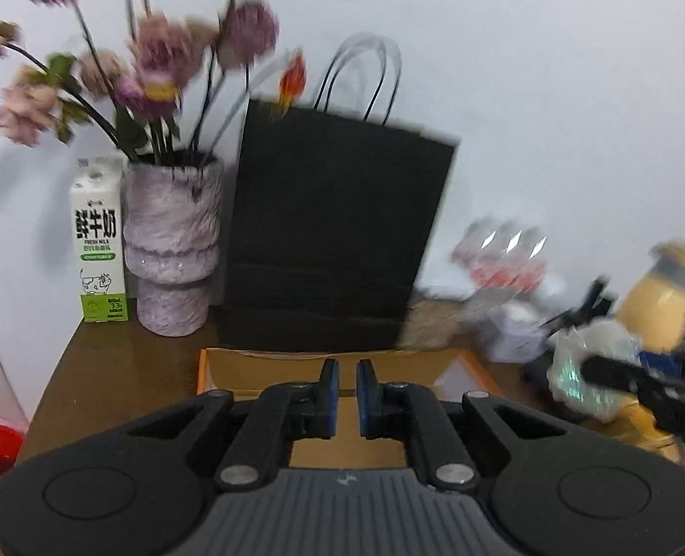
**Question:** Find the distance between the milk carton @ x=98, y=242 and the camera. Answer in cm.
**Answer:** 40.4

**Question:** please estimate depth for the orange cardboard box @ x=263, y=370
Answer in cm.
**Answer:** 40.7

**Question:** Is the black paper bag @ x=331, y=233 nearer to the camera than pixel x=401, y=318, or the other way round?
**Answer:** black paper bag @ x=331, y=233

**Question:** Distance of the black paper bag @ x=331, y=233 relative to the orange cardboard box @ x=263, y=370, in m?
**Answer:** 0.183

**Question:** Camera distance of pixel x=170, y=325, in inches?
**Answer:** 18.3

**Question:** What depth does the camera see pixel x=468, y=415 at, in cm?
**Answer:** 8.8

